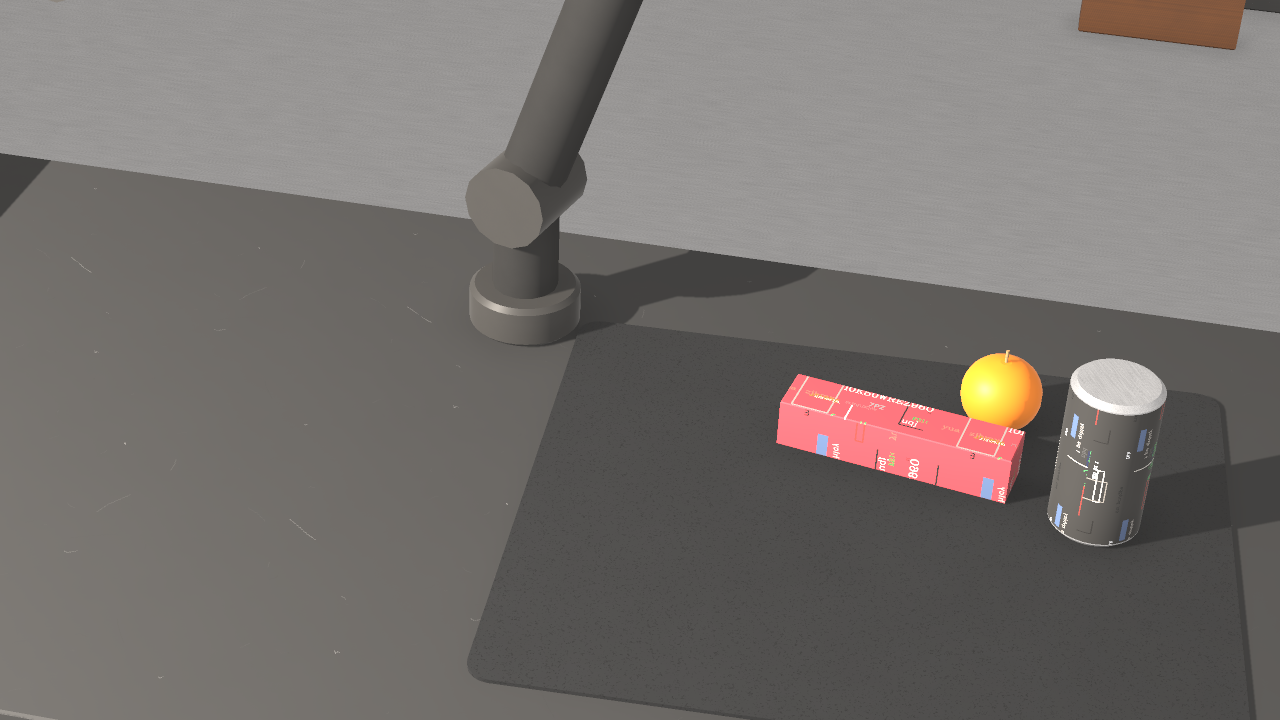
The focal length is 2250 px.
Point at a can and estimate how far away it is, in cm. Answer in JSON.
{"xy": [1106, 451], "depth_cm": 154.4}
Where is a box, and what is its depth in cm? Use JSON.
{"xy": [901, 438], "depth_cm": 163.6}
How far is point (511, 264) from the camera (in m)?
1.761
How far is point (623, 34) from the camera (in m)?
1.631
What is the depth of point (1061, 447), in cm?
157.7
